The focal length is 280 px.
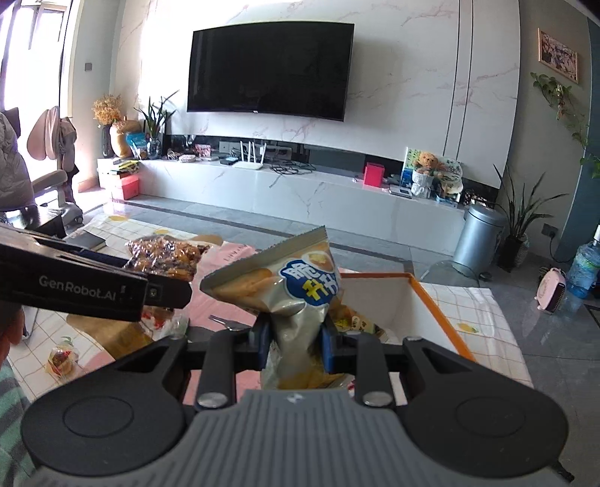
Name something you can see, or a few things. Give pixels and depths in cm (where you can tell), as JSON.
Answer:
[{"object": "orange-rimmed box", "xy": [428, 301], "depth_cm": 36.6}, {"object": "chip bag", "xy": [288, 299], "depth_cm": 12.0}, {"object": "chair", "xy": [45, 187]}]

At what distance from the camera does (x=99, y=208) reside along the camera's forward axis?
183.4 cm

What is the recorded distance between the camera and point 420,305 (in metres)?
0.383

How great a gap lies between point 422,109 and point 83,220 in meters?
2.470

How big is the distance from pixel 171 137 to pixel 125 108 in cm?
67.6

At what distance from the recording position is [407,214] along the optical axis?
64.22 inches

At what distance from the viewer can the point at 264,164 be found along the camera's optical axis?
6.242 ft

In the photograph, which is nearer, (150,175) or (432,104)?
(432,104)

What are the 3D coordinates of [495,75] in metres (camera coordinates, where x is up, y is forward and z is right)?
(1.164, 1.220, 1.309)

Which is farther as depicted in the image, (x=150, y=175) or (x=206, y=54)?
(x=150, y=175)

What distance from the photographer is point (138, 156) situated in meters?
1.979

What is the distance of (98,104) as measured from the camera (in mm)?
1807

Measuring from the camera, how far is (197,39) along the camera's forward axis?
1535 mm

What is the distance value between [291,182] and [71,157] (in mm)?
1534

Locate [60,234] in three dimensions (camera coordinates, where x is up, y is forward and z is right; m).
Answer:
(0.063, 0.706, -0.796)

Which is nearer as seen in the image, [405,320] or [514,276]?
[405,320]

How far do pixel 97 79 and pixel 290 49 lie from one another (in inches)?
76.01

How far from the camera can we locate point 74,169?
4.718ft
